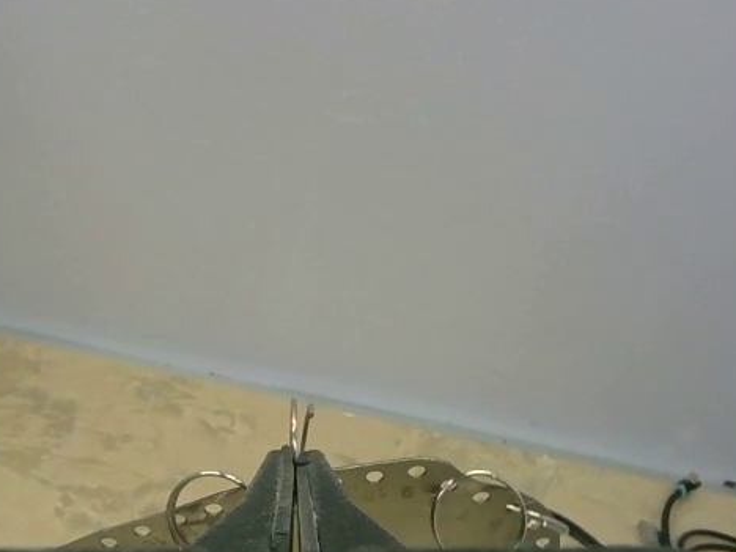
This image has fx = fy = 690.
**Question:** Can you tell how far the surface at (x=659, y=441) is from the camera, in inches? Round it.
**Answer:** 29 inches

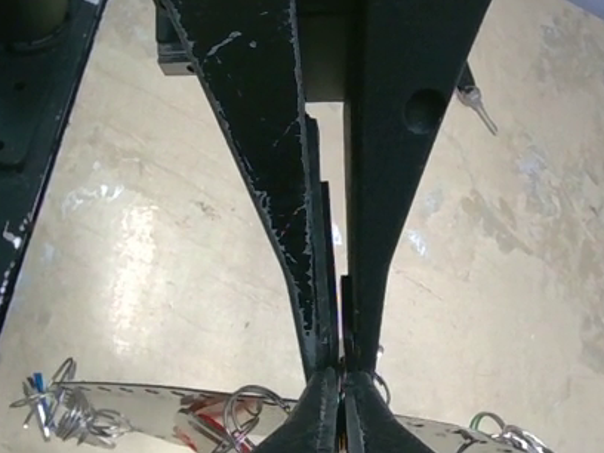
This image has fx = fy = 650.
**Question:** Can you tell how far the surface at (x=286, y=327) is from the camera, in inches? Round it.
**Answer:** 16 inches

